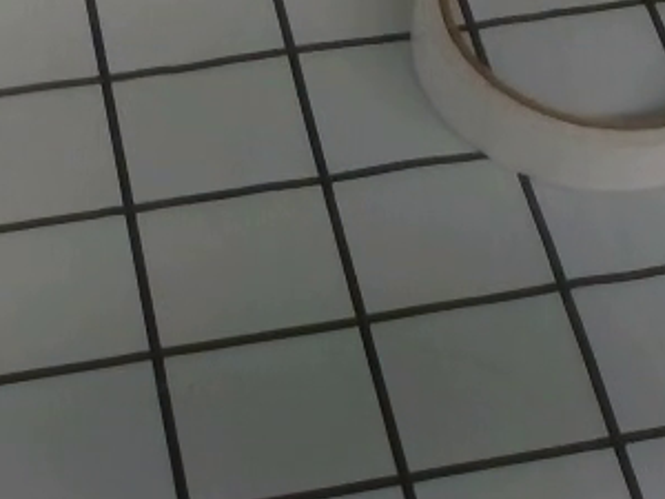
**Question:** In this photo, does the spot at (462, 27) lie less than 200 millimeters from the point the shot was taken from? (yes/no)
**Answer:** no

**Question:** In this photo, does the spot at (298, 444) lie less than 600 millimeters from the point the shot was taken from? (yes/no)
**Answer:** yes

**Question:** In this photo, does the spot at (280, 143) lie less than 200 millimeters from the point the shot was taken from? (yes/no)
**Answer:** no

